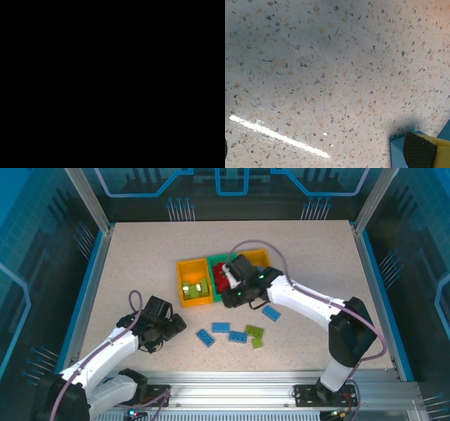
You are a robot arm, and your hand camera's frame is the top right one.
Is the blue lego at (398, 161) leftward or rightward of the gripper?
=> Right
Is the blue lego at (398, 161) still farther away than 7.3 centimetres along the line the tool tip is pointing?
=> No
